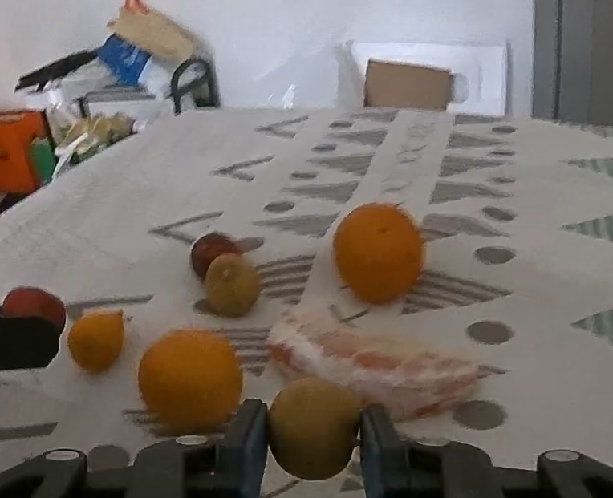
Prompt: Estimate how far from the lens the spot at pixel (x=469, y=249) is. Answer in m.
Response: 0.283 m

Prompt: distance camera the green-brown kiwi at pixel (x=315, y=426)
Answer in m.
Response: 0.123 m

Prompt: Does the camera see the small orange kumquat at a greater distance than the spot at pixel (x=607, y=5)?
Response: No

